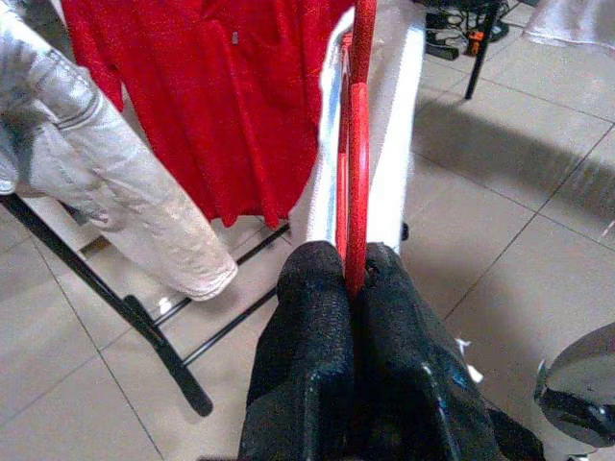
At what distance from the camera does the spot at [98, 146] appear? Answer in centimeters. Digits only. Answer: 42.9
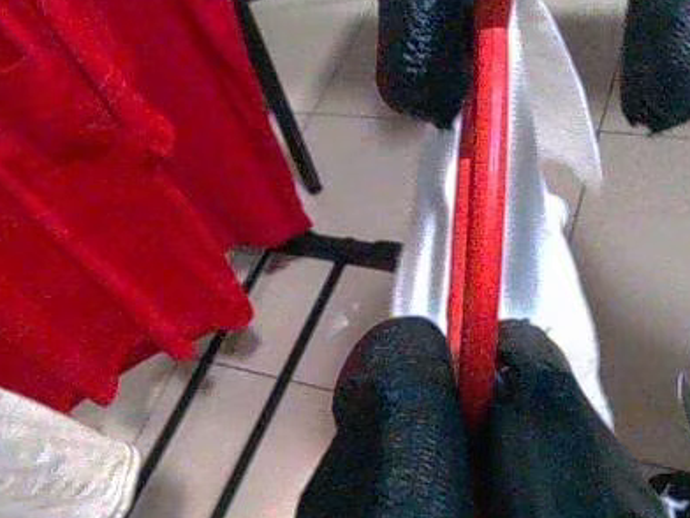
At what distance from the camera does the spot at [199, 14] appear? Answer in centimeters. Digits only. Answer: 74.1
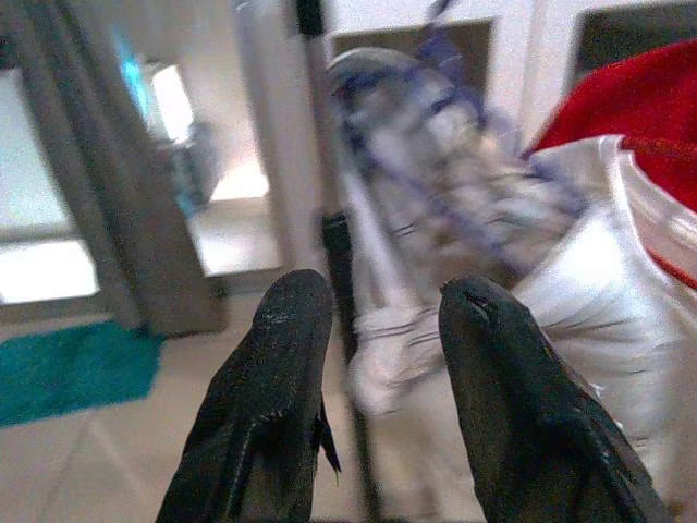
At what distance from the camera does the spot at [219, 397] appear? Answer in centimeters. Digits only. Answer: 6.5
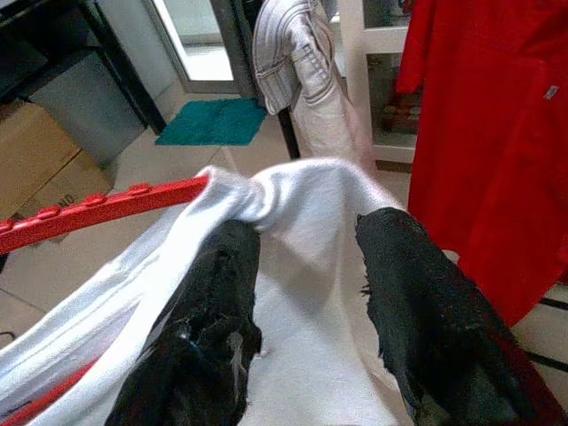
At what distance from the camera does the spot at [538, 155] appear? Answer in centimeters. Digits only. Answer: 42.8
